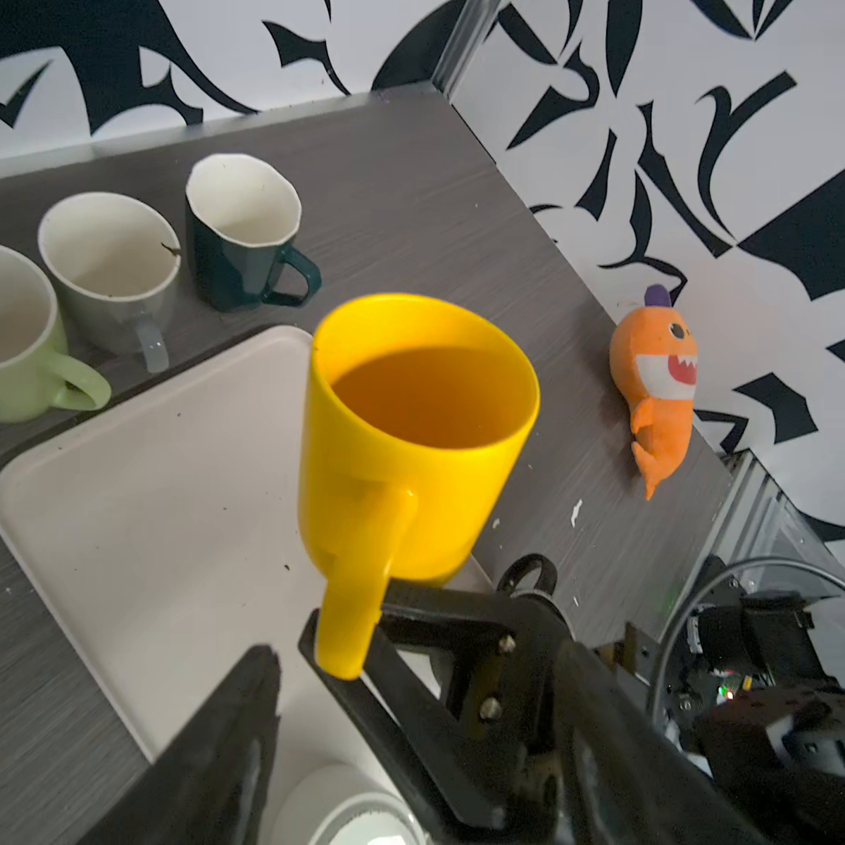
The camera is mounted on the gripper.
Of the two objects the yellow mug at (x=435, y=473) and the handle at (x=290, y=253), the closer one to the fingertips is the yellow mug.
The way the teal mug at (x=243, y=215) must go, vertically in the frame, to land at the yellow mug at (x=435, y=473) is down.
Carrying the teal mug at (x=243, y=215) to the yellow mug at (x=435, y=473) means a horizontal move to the right in the frame.
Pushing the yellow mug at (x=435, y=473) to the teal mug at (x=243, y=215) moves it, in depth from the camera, farther
